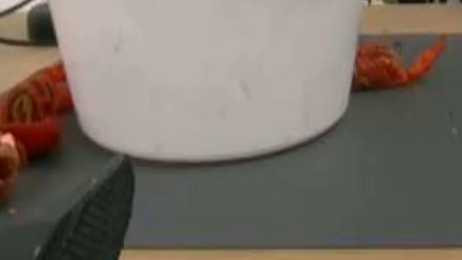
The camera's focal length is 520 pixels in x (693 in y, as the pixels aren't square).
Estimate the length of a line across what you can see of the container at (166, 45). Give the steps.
Actual span ~ 17.3 cm
Edges: (59, 47), (355, 44)
Span in pixels = sqrt((355 - 59)**2 + (47 - 44)**2) = 296 px
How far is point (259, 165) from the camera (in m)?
0.289
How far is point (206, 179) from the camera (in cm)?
27.5
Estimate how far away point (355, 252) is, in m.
0.217
